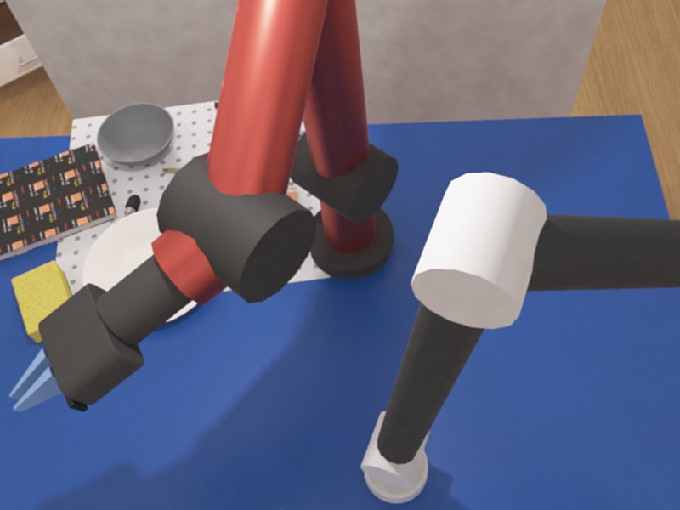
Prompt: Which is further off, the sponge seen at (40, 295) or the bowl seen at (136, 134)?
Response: the bowl

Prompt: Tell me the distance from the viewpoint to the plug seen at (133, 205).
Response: ~1145 mm

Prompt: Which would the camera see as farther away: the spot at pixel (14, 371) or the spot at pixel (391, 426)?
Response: the spot at pixel (14, 371)

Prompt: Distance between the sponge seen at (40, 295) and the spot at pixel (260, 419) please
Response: ~383 mm

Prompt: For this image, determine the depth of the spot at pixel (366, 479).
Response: ~881 mm

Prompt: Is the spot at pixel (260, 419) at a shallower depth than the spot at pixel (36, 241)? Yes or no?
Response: yes

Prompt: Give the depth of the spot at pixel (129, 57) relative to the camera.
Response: ~1546 mm

